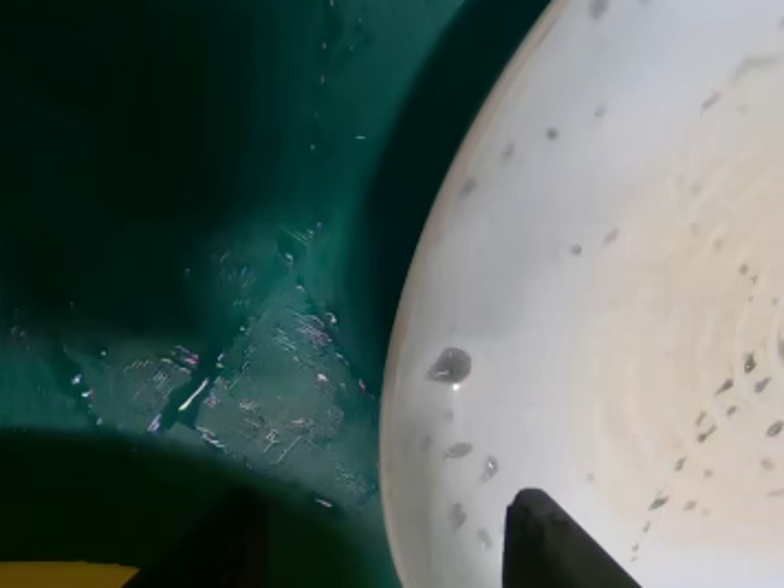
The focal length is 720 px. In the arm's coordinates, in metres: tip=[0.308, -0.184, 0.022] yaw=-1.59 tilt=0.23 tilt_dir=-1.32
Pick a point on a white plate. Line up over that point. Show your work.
White plate: pixel (703, 245)
Going straight down, the gripper lands at: (346, 411)
Offset right in the image ~ 0.061 m
Offset up in the image ~ 0.026 m
Image right, in the arm's axes = (cos(yaw), sin(yaw)) = (cos(-1.59), sin(-1.59)) = (-0.019, -1.000)
Image up, in the arm's axes = (-sin(yaw), cos(yaw)) = (1.000, -0.019)
Move = offset right * image right + offset up * image up = 0.061 * (-0.019, -1.000) + 0.026 * (1.000, -0.019) = (0.025, -0.061) m
Target = tip + move = (0.308, -0.184) + (0.025, -0.061) = (0.333, -0.245) m
Distance to move = sqrt(0.025**2 + (-0.061)**2) = 0.066 m
Lined up before moving (within 0.02 m)? 0.066 >= 0.02, so no
